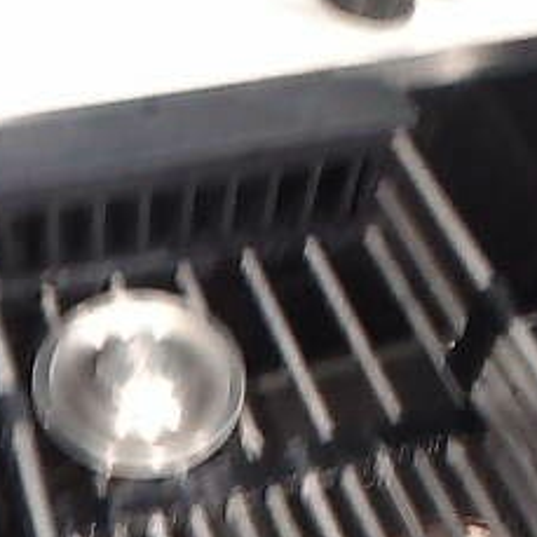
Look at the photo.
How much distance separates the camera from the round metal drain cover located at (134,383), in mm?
429 mm
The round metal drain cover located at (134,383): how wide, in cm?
8.6 cm
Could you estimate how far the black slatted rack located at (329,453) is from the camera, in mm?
431 mm
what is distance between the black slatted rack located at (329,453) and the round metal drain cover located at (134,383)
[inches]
3.3 in
